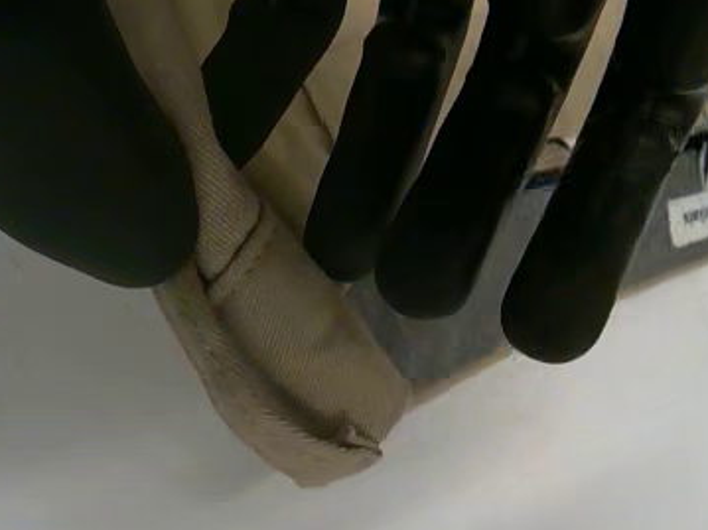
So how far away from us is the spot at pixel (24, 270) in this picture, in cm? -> 18.6 cm.
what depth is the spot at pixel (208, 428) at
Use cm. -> 19.7 cm.
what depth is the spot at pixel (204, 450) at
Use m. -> 0.195 m.
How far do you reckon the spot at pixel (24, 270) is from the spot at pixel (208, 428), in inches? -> 2.4 in.
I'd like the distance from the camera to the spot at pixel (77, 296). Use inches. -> 7.5 in.
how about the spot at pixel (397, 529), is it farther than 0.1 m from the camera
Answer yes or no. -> Yes.
